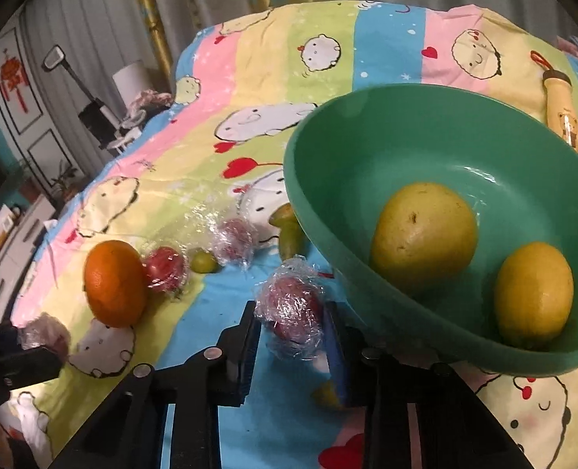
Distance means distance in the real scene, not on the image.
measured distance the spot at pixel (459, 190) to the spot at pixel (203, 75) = 56 cm
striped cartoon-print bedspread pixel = (253, 57)
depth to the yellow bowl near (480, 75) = can't see any yellow bowl
